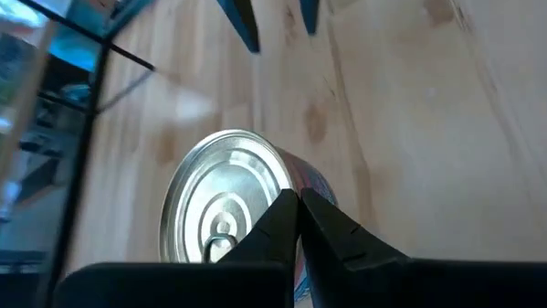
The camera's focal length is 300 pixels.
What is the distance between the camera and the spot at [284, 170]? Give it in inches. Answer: 4.7
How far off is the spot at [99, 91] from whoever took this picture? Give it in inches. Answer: 24.0
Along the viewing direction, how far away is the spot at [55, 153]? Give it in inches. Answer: 21.8
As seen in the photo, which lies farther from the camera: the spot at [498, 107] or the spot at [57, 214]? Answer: spot at [57, 214]
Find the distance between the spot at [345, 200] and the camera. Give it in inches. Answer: 8.0
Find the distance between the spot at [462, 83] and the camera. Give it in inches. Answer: 7.0
